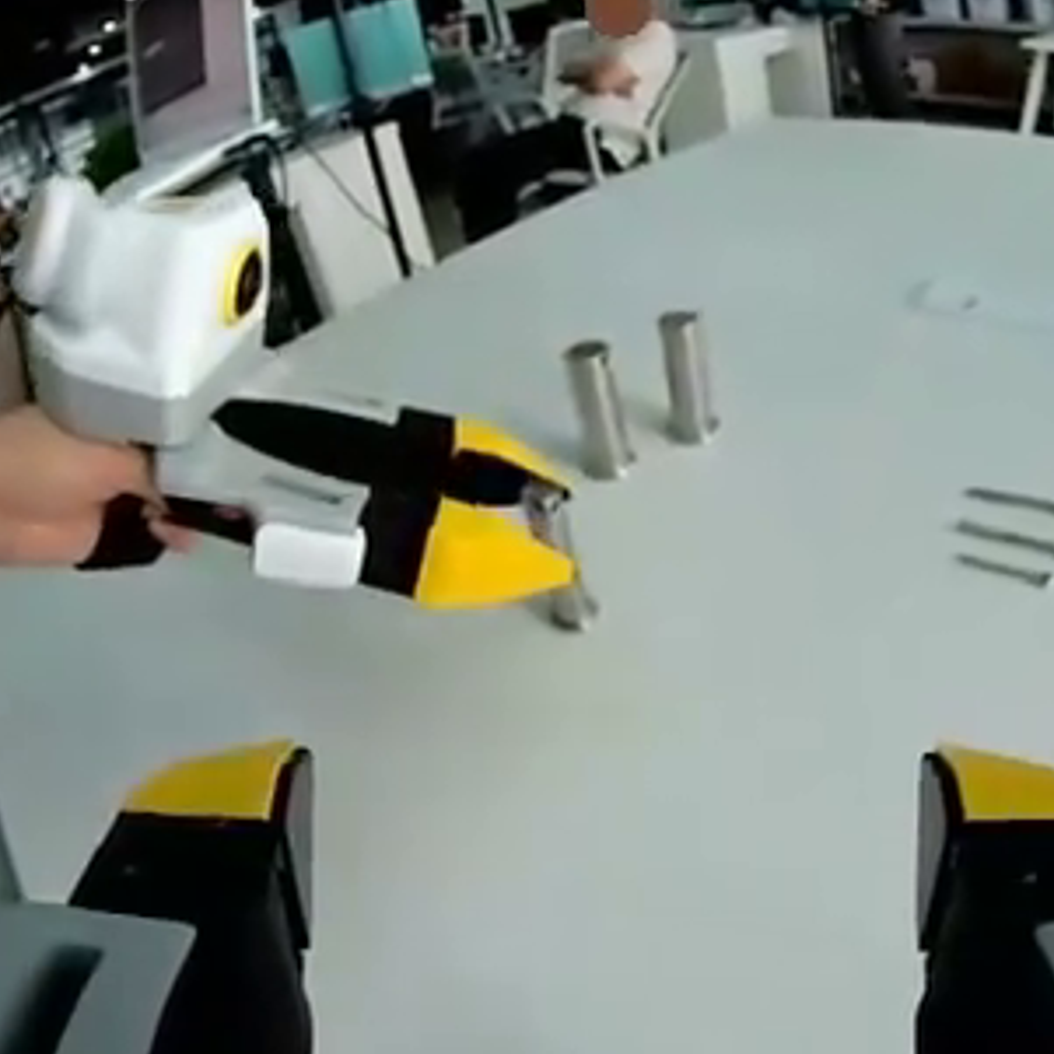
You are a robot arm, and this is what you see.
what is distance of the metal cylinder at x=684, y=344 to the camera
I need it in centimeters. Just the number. 34.0
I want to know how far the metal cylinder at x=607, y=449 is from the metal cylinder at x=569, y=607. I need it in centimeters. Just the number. 9.7
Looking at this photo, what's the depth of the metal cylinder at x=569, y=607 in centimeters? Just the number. 27.2
